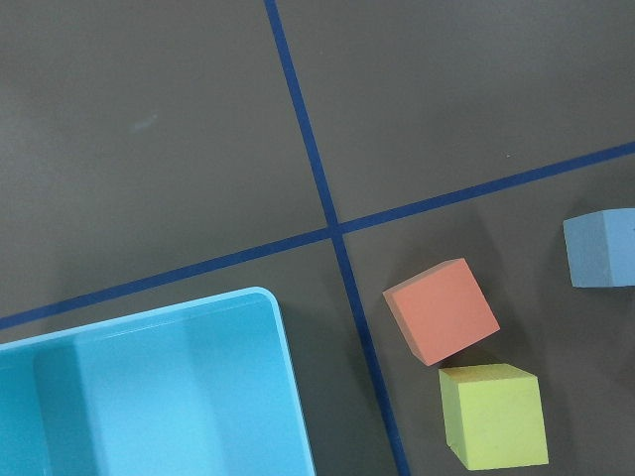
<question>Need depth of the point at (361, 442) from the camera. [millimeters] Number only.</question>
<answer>397</answer>
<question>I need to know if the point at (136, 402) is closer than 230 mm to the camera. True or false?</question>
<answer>false</answer>
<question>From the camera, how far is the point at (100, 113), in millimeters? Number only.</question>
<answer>423</answer>
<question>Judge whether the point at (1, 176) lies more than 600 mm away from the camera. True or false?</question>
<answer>false</answer>
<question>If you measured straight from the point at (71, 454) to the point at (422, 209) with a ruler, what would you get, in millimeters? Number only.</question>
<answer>372</answer>
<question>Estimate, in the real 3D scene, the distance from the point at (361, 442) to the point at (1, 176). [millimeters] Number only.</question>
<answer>402</answer>
